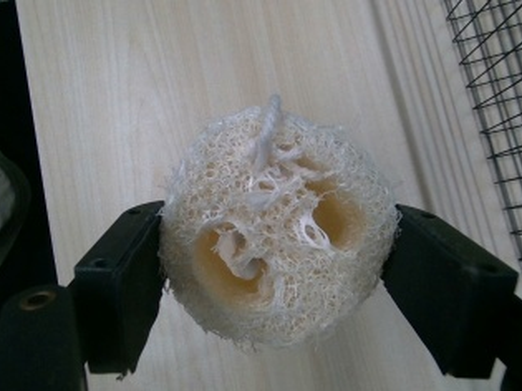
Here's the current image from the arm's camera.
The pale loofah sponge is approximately 5.1 centimeters in width.
